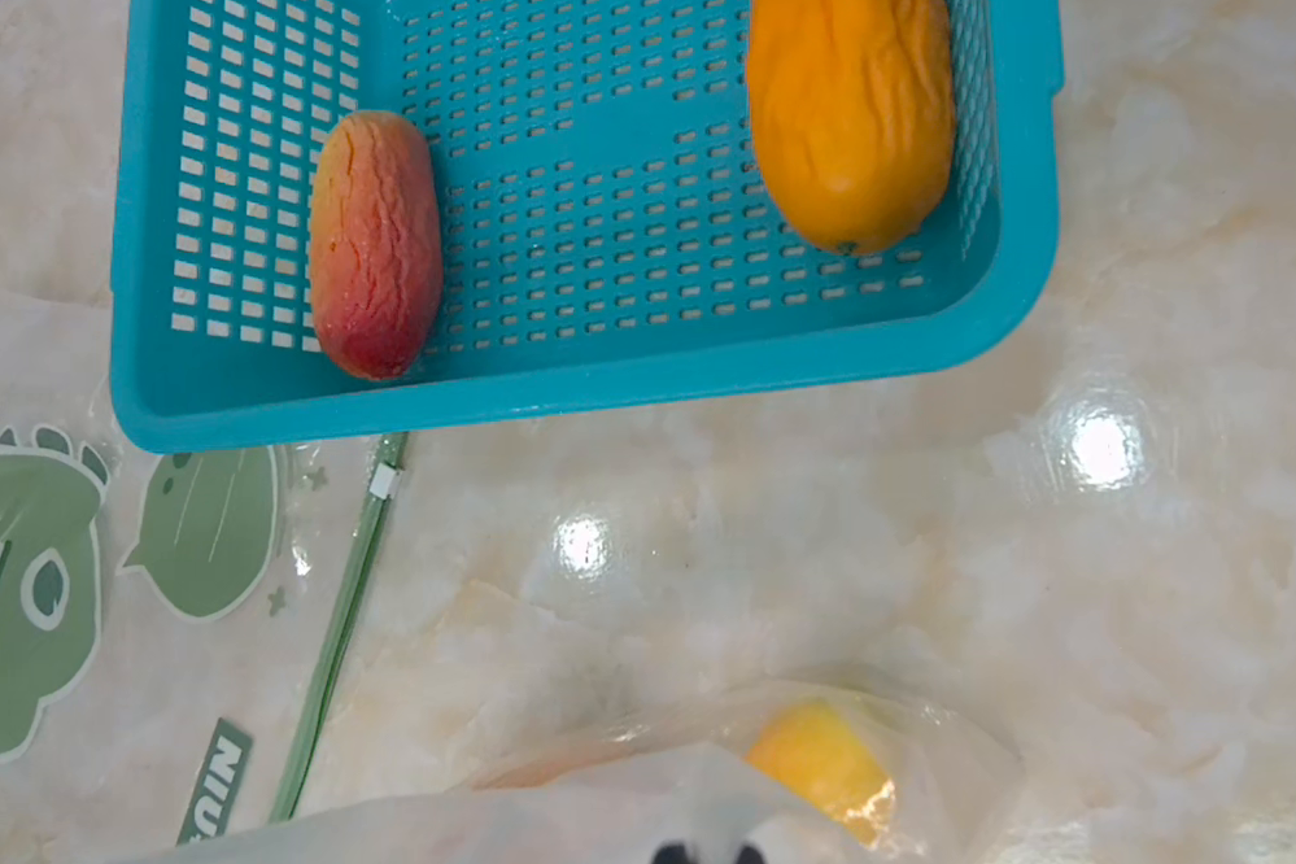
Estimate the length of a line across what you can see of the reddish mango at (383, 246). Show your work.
True size ≈ 5.3 cm
Endpoints: (309, 246), (440, 246)
Apparent size = 440 − 309 = 131 px
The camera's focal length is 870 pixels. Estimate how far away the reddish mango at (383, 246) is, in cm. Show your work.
Depth = focal length × true size / apparent size = 870 × 5.3 / 131 = 35.2 cm
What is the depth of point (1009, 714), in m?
0.30
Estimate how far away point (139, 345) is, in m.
0.35
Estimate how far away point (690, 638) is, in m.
0.35
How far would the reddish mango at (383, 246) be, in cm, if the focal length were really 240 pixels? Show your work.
Depth = focal length × true size / apparent size = 240 × 5.3 / 131 = 9.7 cm
